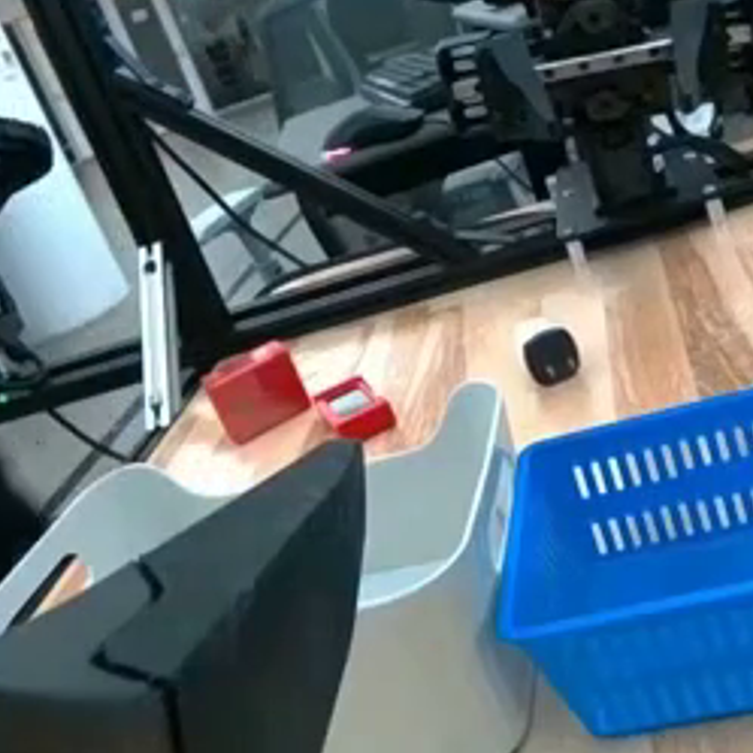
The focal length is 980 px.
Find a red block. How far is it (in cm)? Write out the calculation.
Position in the image: (258, 391)
Endpoints: (218, 410), (294, 372)
Size in pixels = √((294 − 218)² + (410 − 372)²) = 85 px
Actual size ≈ 5.4 cm
Distance = focal length × actual size / size in pixels = 980 × 5.4 / 85 = 62.3 cm
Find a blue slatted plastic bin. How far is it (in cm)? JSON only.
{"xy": [672, 630], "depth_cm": 28.9}
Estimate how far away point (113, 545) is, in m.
0.43
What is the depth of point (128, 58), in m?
0.74
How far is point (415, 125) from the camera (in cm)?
112.5
